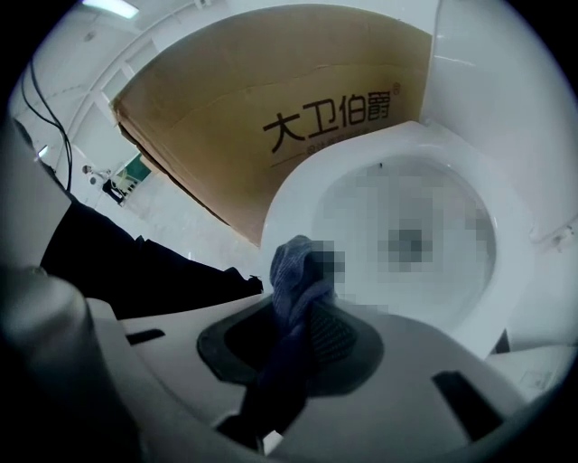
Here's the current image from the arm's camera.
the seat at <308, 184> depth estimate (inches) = 7.5
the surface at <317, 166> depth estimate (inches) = 7.8
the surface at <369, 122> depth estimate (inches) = 11.3
